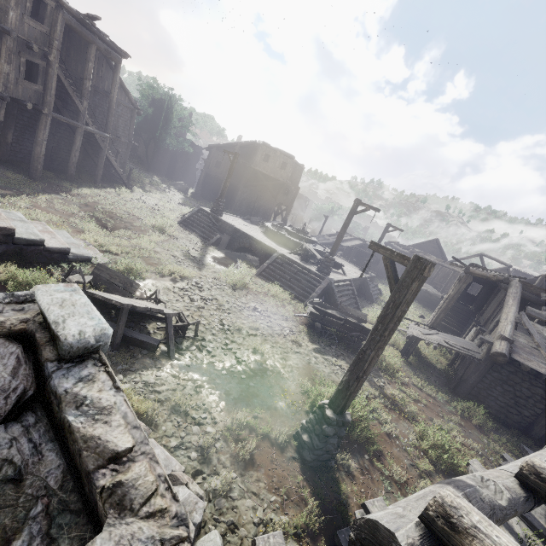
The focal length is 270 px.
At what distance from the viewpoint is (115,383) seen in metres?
1.22

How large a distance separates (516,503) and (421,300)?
31.1 m

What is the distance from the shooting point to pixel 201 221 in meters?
20.1

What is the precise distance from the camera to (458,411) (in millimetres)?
10695

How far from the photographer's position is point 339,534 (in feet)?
15.0

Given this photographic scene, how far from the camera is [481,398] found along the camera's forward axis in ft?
38.9

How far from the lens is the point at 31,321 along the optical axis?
4.09 feet

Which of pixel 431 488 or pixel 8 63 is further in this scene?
pixel 8 63

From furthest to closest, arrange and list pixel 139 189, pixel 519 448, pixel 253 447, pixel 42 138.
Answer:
1. pixel 139 189
2. pixel 42 138
3. pixel 519 448
4. pixel 253 447

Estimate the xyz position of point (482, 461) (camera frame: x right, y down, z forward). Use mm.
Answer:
(6371, 5722, 8305)

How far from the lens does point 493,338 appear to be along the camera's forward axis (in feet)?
42.0

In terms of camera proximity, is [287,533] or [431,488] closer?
[431,488]

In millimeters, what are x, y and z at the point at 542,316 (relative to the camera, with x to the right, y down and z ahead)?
(12848, 2056, 13031)

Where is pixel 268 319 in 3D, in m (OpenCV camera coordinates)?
(-0.20, 1.95, 11.48)

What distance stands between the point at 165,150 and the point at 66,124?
25.1 metres

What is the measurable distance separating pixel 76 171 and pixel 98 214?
28.9 feet

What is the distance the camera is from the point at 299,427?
6207 millimetres

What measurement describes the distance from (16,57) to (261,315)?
17.7 m

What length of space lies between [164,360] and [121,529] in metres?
6.57

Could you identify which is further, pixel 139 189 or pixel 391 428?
pixel 139 189

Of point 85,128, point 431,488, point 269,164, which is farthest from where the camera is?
point 269,164

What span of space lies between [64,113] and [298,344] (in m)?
22.0

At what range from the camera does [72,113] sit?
765 inches
